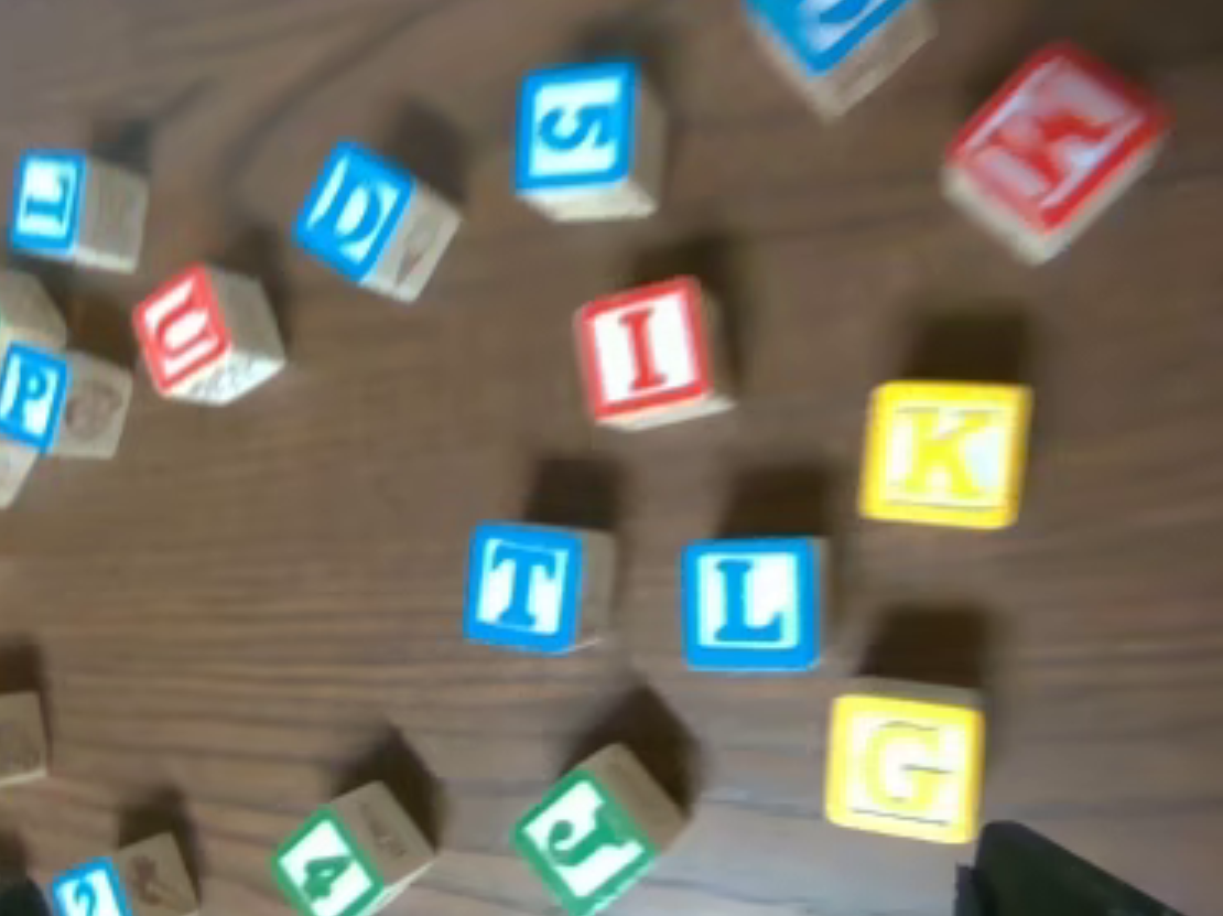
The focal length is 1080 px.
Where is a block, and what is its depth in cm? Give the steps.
Location: (1059, 143)
Opposite edges: (996, 94), (1106, 204)
Size in the image = sqrt((1106 - 996)^2 + (204 - 94)^2) = 156 px
Physical size: about 3.3 cm
Depth = focal length * physical size / size in the image = 1080 * 3.3 / 156 = 22.8 cm
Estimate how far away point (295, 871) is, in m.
0.310
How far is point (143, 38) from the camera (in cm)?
36.5
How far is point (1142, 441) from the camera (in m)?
0.242
